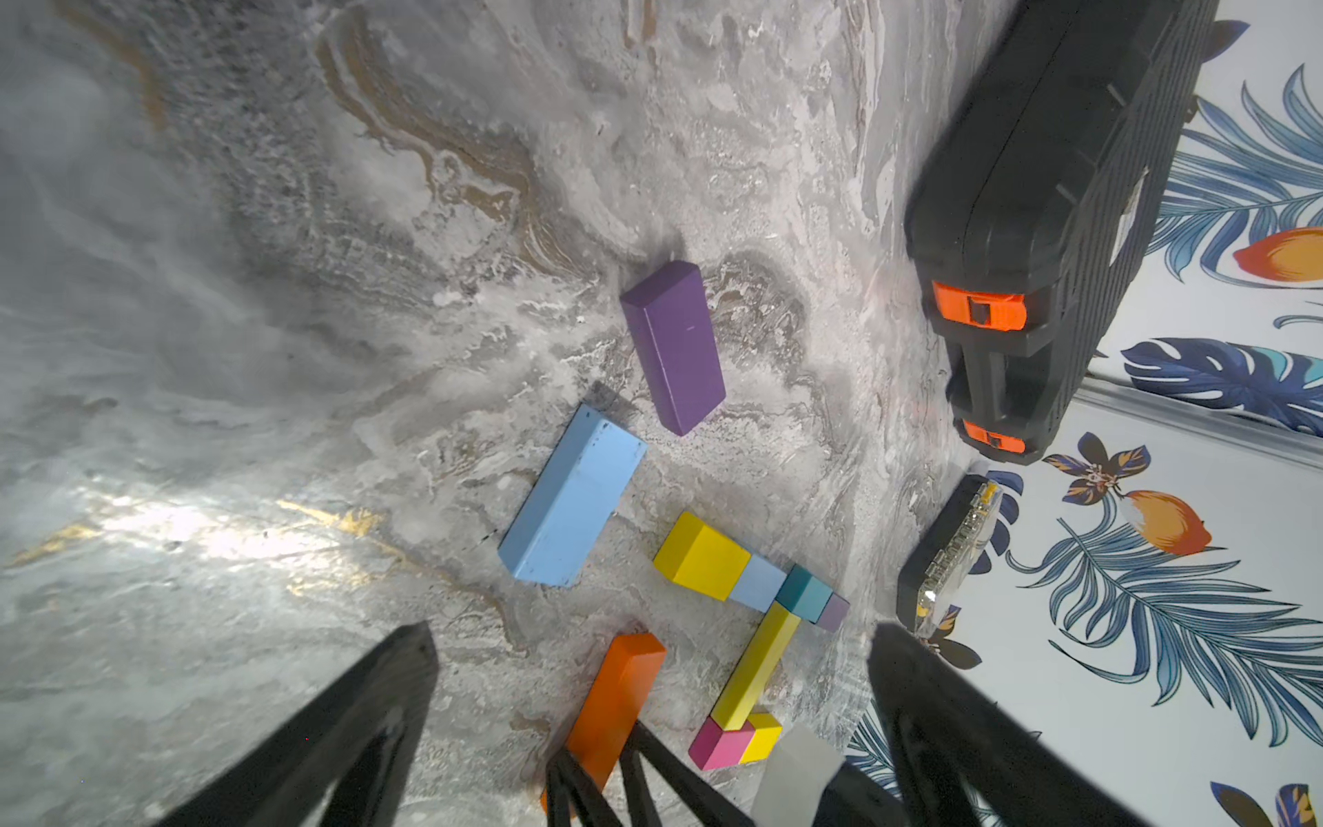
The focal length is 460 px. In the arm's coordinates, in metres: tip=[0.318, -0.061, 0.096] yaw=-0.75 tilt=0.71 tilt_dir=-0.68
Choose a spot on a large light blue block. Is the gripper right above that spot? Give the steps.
Large light blue block: at (573, 501)
Going straight down, the gripper lands at: (484, 467)
Offset right in the image: about 0.024 m
Offset up in the image: about -0.016 m
Image right, in the arm's axes = (cos(yaw), sin(yaw)) = (cos(-0.75), sin(-0.75)) = (0.732, -0.682)
Image up, in the arm's axes = (-sin(yaw), cos(yaw)) = (0.682, 0.732)
Move = offset right * image right + offset up * image up = 0.024 * (0.732, -0.682) + (-0.016) * (0.682, 0.732) = (0.007, -0.028) m
Target = tip + move = (0.318, -0.061) + (0.007, -0.028) = (0.325, -0.089) m
Distance to move = sqrt(0.007^2 + (-0.028)^2) = 0.029 m
Lined up (within 0.02 m)? 0.029 >= 0.02, so no
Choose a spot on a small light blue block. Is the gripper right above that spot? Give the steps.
Small light blue block: at (756, 584)
Going straight down, the gripper lands at: (484, 467)
Offset right in the image: about 0.143 m
Offset up in the image: about -0.130 m
Image right, in the arm's axes = (cos(yaw), sin(yaw)) = (cos(-0.75), sin(-0.75)) = (0.732, -0.682)
Image up, in the arm's axes = (-sin(yaw), cos(yaw)) = (0.682, 0.732)
Move = offset right * image right + offset up * image up = 0.143 * (0.732, -0.682) + (-0.130) * (0.682, 0.732) = (0.016, -0.193) m
Target = tip + move = (0.318, -0.061) + (0.016, -0.193) = (0.334, -0.254) m
Distance to move = sqrt(0.016^2 + (-0.193)^2) = 0.194 m
Lined up (within 0.02 m)? 0.194 >= 0.02, so no
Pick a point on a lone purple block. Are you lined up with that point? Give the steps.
Lone purple block: at (677, 342)
Going straight down, the gripper lands at: (484, 467)
Offset right in the image: about 0.072 m
Offset up in the image: about 0.030 m
Image right, in the arm's axes = (cos(yaw), sin(yaw)) = (cos(-0.75), sin(-0.75)) = (0.732, -0.682)
Image up, in the arm's axes = (-sin(yaw), cos(yaw)) = (0.682, 0.732)
Move = offset right * image right + offset up * image up = 0.072 * (0.732, -0.682) + 0.030 * (0.682, 0.732) = (0.073, -0.027) m
Target = tip + move = (0.318, -0.061) + (0.073, -0.027) = (0.391, -0.088) m
Distance to move = sqrt(0.073^2 + (-0.027)^2) = 0.078 m
Lined up (within 0.02 m)? 0.078 >= 0.02, so no
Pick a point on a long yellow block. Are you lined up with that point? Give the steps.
Long yellow block: at (759, 666)
Going straight down, the gripper lands at: (484, 467)
Offset right in the image: about 0.161 m
Offset up in the image: about -0.215 m
Image right, in the arm's axes = (cos(yaw), sin(yaw)) = (cos(-0.75), sin(-0.75)) = (0.732, -0.682)
Image up, in the arm's axes = (-sin(yaw), cos(yaw)) = (0.682, 0.732)
Move = offset right * image right + offset up * image up = 0.161 * (0.732, -0.682) + (-0.215) * (0.682, 0.732) = (-0.029, -0.267) m
Target = tip + move = (0.318, -0.061) + (-0.029, -0.267) = (0.289, -0.328) m
Distance to move = sqrt((-0.029)^2 + (-0.267)^2) = 0.269 m
Lined up (within 0.02 m)? 0.269 >= 0.02, so no
